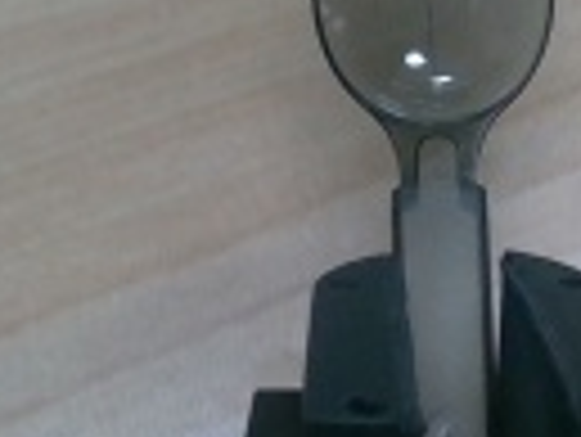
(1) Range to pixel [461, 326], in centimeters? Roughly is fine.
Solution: about 10 cm
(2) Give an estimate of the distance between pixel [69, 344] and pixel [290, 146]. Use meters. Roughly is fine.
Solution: about 0.04 m
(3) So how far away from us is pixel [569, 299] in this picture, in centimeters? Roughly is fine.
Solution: about 9 cm
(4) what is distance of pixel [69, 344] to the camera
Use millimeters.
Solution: about 127 mm
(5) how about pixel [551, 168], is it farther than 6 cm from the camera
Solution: yes
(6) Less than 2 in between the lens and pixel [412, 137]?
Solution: no
